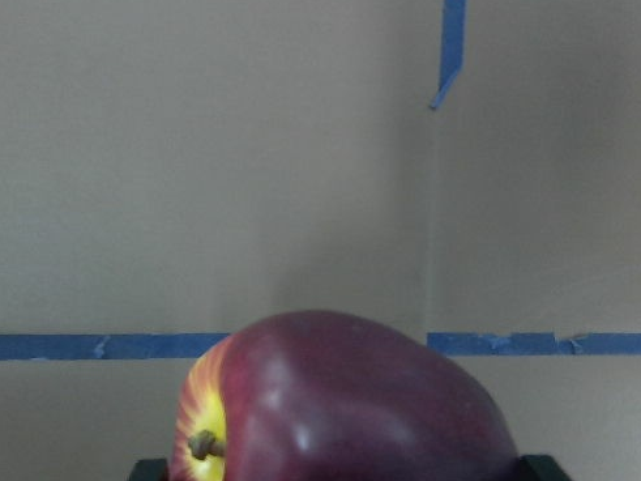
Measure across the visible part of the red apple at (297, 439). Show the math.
True size: about 8.9 cm
Edge pixels: (175, 439), (511, 439)
Apparent size = 511 - 175 = 336 px
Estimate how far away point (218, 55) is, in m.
0.24
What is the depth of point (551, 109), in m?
0.26
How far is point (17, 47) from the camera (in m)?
0.23
